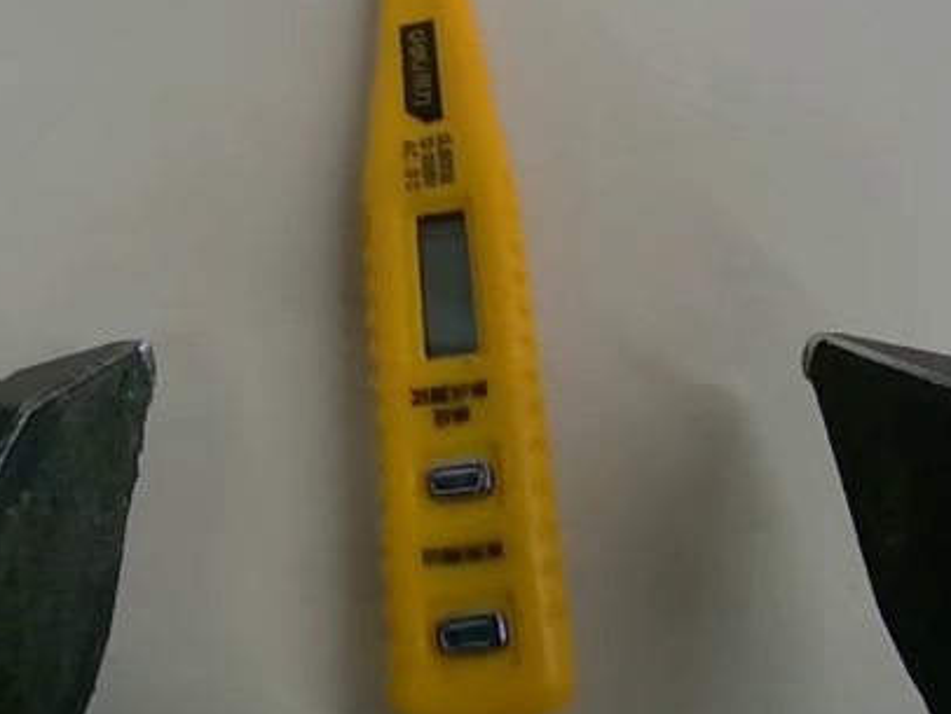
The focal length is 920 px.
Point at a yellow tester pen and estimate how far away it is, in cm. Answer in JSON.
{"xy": [479, 616], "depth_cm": 8.9}
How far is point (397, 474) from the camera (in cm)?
9.4
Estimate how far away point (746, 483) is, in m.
0.10
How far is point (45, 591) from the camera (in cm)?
7.1
